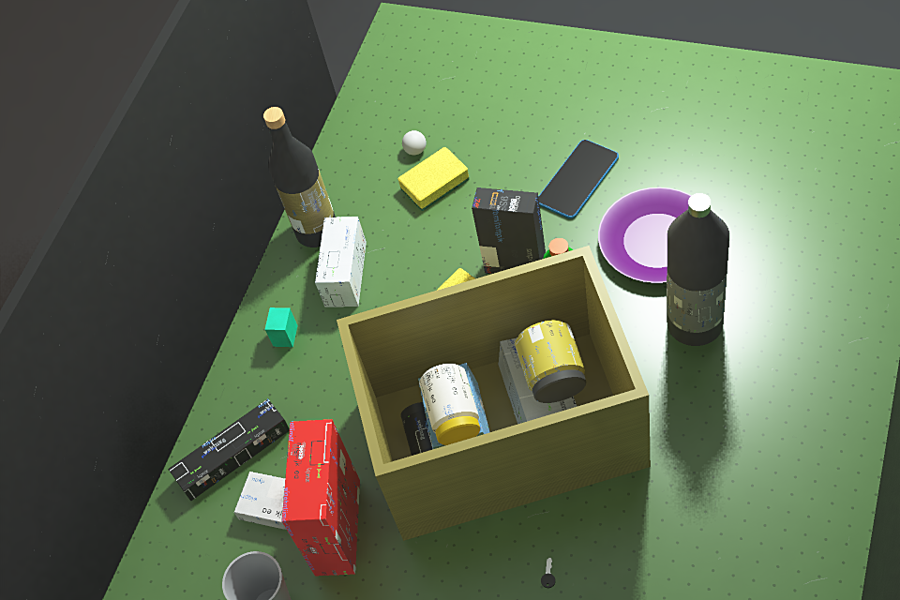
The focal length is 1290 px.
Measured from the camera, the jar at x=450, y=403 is six feet away.
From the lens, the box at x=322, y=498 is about six feet away.
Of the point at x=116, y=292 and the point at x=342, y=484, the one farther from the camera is the point at x=116, y=292.
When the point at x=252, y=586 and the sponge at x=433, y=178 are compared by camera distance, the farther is the sponge at x=433, y=178.
